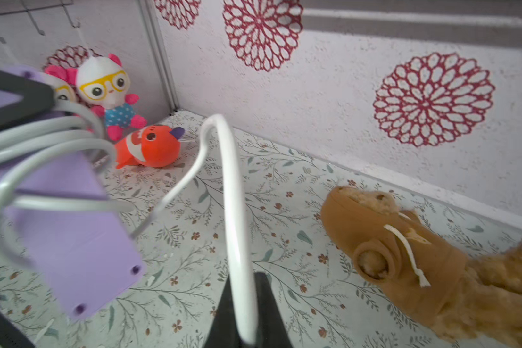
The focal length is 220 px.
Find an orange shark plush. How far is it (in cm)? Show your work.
Location: (150, 146)
Opposite edges: (149, 126), (151, 166)
Size in the image = sqrt((151 - 149)^2 + (166 - 126)^2) = 40 px
True size ≈ 9.1 cm
Distance = focal length * true size / size in the image = 220 * 9.1 / 40 = 50.0 cm
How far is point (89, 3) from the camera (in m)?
0.54
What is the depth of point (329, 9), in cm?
41.0
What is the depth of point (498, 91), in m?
0.35
